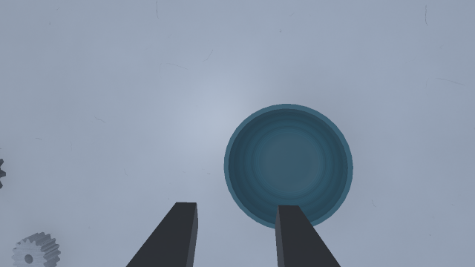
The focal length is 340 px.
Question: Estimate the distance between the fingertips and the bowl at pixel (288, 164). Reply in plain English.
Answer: Something like 5.7 in.

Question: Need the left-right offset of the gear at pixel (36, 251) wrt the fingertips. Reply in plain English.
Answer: I'd say 6.3 in to the left.

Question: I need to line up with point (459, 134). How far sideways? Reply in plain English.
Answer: Close to 5.5 in to the right.

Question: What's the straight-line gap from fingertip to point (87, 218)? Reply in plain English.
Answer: Roughly 8.7 in.

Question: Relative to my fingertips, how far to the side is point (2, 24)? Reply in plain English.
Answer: Around 7.8 in to the left.

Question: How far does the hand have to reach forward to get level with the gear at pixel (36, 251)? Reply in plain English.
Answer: 3.6 in along the approach axis.

